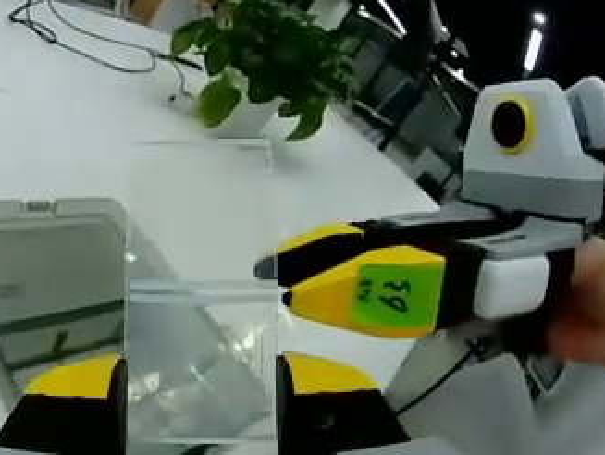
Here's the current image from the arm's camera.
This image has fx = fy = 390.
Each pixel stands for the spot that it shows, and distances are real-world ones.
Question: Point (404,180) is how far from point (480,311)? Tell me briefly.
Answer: Point (480,311) and point (404,180) sit about 159.8 cm from each other.

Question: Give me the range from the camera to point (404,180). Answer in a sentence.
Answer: Seen from the camera, point (404,180) lies at a depth of 165.8 cm.

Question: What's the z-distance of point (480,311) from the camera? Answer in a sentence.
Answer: Relative to the camera, point (480,311) sits at a depth of 12.4 cm.

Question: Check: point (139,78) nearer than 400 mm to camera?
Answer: No

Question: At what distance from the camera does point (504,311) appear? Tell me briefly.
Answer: From the lens, point (504,311) is about 12.4 cm away.

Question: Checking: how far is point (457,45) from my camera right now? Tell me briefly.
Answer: In camera coordinates, point (457,45) has a depth of 471.6 cm.

